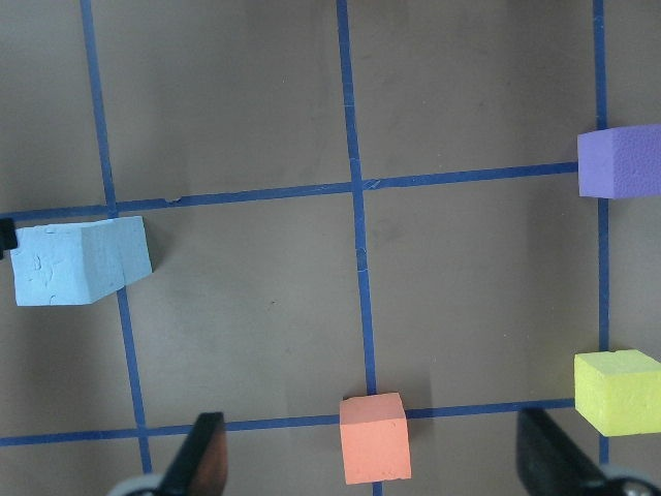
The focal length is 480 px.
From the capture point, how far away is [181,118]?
463 mm

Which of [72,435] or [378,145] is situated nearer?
[378,145]

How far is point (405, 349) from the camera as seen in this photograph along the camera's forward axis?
1.598 feet

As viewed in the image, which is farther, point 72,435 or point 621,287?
point 72,435

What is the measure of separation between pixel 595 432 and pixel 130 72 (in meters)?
0.59

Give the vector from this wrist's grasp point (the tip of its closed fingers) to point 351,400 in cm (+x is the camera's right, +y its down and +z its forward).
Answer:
(0.8, 9.7, 32.7)

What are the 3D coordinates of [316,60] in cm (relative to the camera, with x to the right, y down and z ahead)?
(-1.5, -17.7, 45.2)

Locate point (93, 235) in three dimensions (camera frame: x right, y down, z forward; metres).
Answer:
(-0.190, -0.010, 0.382)

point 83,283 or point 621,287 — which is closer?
point 83,283

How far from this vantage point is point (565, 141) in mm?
456

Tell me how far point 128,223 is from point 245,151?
0.419ft

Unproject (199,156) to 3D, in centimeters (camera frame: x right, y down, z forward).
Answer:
(-12.9, -8.9, 46.7)

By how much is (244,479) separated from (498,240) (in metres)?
0.36

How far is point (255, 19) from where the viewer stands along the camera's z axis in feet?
1.47

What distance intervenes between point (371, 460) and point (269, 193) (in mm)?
267

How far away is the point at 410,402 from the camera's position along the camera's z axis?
0.49 m

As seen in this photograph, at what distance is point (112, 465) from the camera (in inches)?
20.19

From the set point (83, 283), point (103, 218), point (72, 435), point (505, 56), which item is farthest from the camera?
point (72, 435)

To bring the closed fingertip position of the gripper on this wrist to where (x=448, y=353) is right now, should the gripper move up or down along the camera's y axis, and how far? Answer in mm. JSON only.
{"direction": "down", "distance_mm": 49}

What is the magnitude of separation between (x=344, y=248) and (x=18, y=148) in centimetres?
33.7

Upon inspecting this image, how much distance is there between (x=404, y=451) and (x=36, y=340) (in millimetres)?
387

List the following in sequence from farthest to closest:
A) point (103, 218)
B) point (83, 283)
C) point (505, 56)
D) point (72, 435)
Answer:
point (72, 435) > point (103, 218) > point (505, 56) > point (83, 283)

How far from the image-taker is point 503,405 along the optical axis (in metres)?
0.49

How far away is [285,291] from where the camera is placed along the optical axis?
0.48 meters

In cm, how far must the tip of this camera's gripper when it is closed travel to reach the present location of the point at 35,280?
31.9

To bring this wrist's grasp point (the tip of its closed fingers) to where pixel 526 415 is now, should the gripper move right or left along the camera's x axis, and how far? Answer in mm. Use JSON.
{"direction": "right", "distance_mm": 44}

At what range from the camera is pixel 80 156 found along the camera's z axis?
47.1 centimetres
